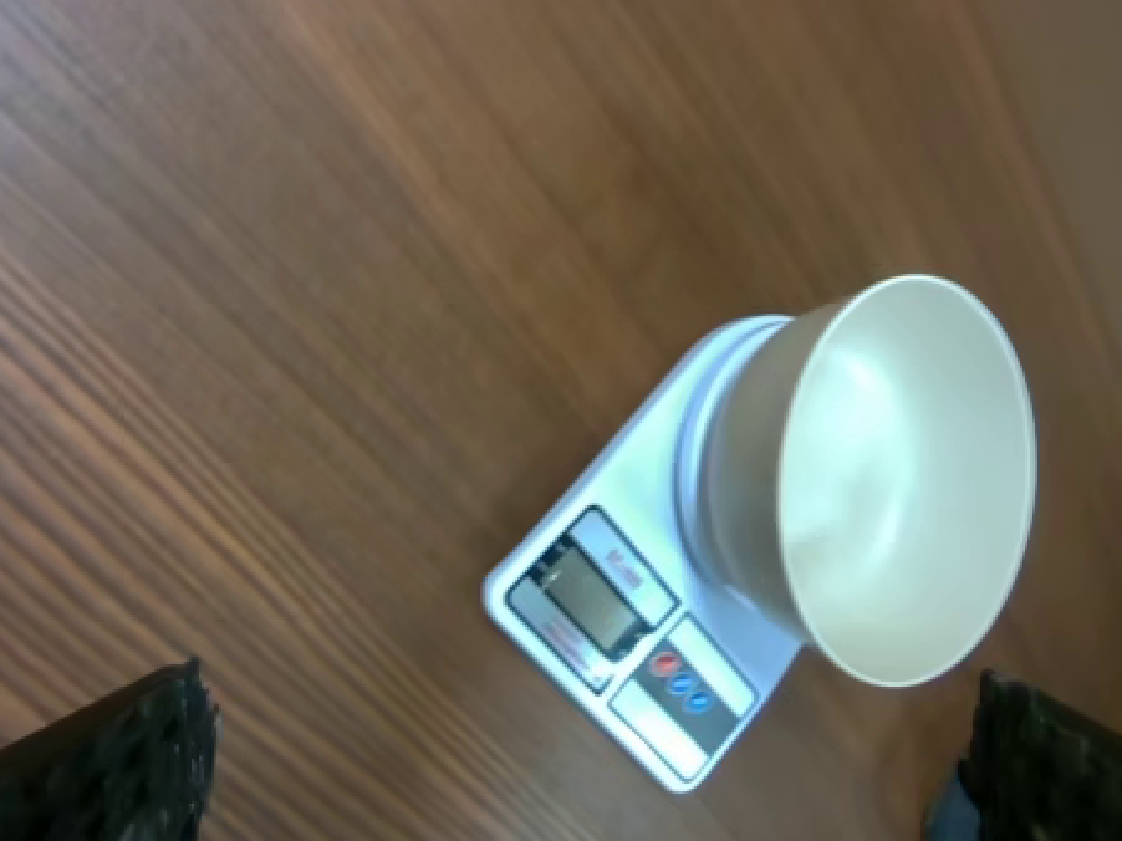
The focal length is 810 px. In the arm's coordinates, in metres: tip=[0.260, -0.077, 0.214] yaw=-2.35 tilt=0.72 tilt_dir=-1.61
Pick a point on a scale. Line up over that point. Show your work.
Scale: pixel (648, 640)
Where the gripper would land: (249, 525)
Gap right in the picture ≈ 0.162 m
Gap up in the picture ≈ -0.058 m
Picture right, in the arm's axes = (cos(yaw), sin(yaw)) = (cos(-2.35), sin(-2.35)) = (-0.703, -0.711)
Picture up, in the arm's axes = (-sin(yaw), cos(yaw)) = (0.711, -0.703)
Move = gap right * picture right + gap up * picture up = 0.162 * (-0.703, -0.711) + (-0.058) * (0.711, -0.703) = (-0.155, -0.074) m
New position = tip + move = (0.260, -0.077) + (-0.155, -0.074) = (0.105, -0.151) m
Length of the move = sqrt((-0.155)^2 + (-0.074)^2) = 0.172 m
Lined up before the move (within 0.02 m)? 0.172 >= 0.02, so no
